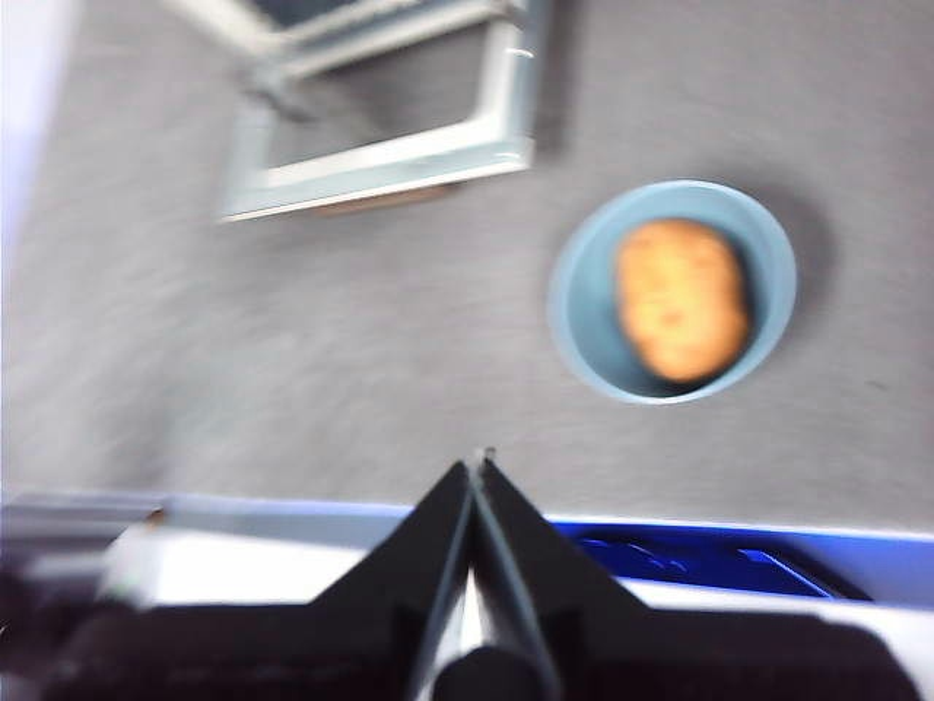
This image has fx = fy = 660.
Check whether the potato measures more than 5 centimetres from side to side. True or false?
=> true
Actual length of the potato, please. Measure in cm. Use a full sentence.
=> In real life, the potato is about 8.7 centimetres long.
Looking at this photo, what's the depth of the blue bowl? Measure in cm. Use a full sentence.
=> The blue bowl appears at a camera distance of 37.7 centimetres.
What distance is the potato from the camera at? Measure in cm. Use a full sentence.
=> The depth at the potato is 33.4 centimetres.
